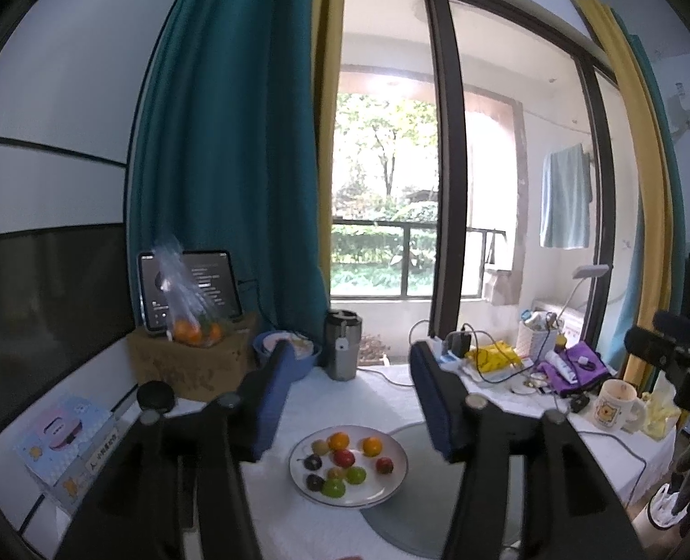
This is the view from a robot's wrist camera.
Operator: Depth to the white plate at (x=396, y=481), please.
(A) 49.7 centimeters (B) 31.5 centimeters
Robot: (B) 31.5 centimeters
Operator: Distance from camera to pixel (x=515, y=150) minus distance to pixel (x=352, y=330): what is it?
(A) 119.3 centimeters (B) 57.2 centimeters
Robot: (A) 119.3 centimeters
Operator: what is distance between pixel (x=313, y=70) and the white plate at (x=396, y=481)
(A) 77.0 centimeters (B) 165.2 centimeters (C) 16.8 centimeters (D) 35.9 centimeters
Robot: (A) 77.0 centimeters
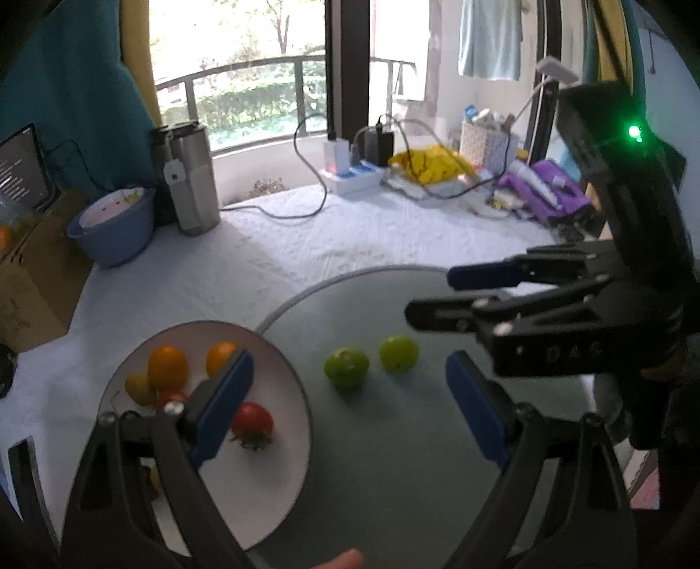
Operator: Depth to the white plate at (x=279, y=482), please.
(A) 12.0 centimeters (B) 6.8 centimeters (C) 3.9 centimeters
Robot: (A) 12.0 centimeters
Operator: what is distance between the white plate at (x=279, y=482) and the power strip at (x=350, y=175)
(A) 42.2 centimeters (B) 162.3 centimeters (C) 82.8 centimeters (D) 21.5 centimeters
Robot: (A) 42.2 centimeters
